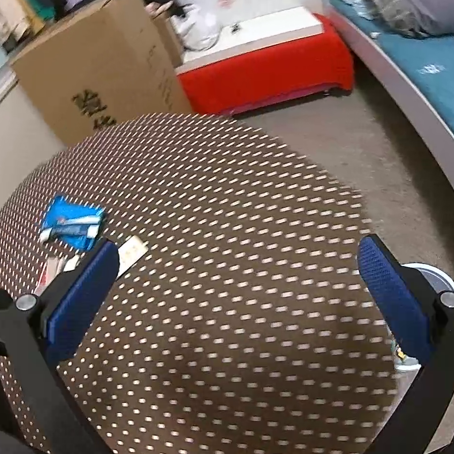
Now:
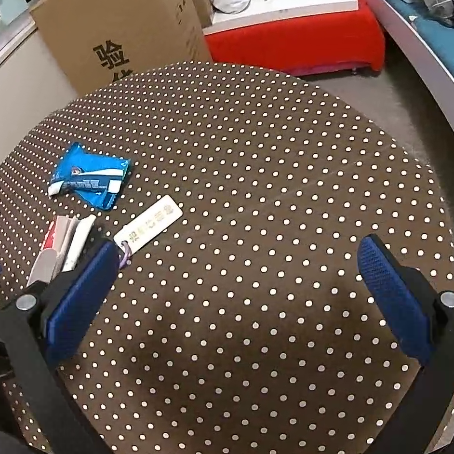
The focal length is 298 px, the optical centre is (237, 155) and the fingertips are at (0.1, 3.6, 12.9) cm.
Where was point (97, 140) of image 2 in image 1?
[78, 190]
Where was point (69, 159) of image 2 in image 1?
[55, 209]
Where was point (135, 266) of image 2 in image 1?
[113, 295]
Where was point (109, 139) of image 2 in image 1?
[88, 189]
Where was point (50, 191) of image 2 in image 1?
[41, 237]
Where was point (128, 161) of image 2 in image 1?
[103, 209]
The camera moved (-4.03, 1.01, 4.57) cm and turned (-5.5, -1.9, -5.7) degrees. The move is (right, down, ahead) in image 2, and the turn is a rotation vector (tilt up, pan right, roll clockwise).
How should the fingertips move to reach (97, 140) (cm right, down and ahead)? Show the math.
In image 1: (78, 190)
Lens distortion: too large to triangulate
Depth by eye ≈ 31.4 cm
Right of the camera ≈ -16.1 cm
Down from the camera ≈ -1.8 cm
From the fingertips = (right, down, depth) - fingertips = (-16.1, -1.8, 31.4) - (0.1, 3.6, 12.9) = (-16.2, -5.4, 18.5) cm
Is that point where the fingertips would close? no
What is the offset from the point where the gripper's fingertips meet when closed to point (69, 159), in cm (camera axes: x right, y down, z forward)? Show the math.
In image 1: (55, 209)
Lens distortion: too large to triangulate
Depth by eye ≈ 27.6 cm
Right of the camera ≈ -17.6 cm
Down from the camera ≈ 0.4 cm
From the fingertips = (right, down, depth) - fingertips = (-17.6, 0.4, 27.6) - (0.1, 3.6, 12.9) = (-17.7, -3.2, 14.7) cm
Is that point where the fingertips would close? no
